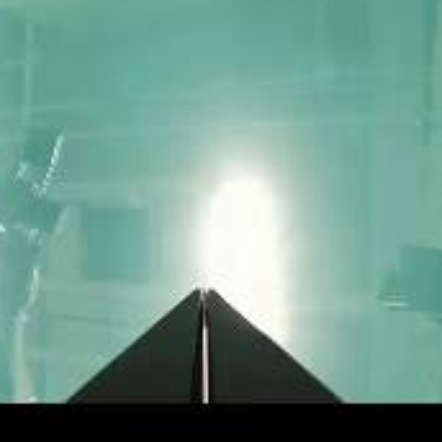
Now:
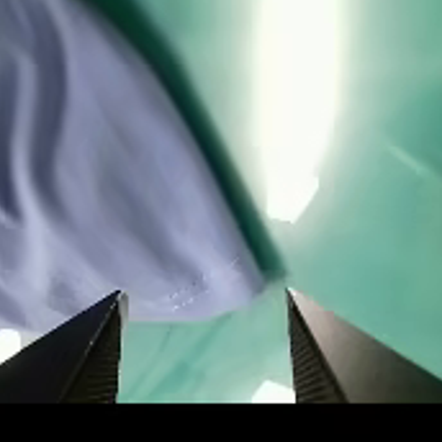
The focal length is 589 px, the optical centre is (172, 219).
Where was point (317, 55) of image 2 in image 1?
[276, 297]
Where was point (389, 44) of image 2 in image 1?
[319, 290]
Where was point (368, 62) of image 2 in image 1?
[308, 301]
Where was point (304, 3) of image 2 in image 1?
[266, 267]
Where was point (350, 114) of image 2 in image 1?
[302, 333]
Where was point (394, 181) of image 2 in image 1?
[335, 376]
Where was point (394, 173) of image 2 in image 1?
[334, 371]
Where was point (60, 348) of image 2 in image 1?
on the gripper
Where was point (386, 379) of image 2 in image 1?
on the gripper
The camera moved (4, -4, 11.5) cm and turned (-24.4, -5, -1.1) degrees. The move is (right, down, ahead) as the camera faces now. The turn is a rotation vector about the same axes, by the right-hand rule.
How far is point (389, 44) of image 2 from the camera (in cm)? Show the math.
Match in image 1: (319, 290)
Lens distortion: small
Without the rotation = (319, 290) rotated by (24.4, 5, 1.1) degrees = (384, 35)
Disparity in y = 35 - 44 = -9 px, too small to triangulate
Estimated depth ≈ 20.9 cm
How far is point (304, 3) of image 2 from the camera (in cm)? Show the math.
Match in image 1: (266, 267)
Lens distortion: small
Without the rotation = (266, 267) rotated by (24.4, 5, 1.1) degrees = (329, 8)
Disparity in x = 329 - 304 = 25 px
Pixels from centre = 329 - 172 = 157 px
Depth = (focal length · move right - pixels from centre · move ahead) / disparity = (589 · 4 - 157 · 11.5) / 25 = (2356 - 1805.5) / 25 = 550.5 / 25 = 22.0 cm
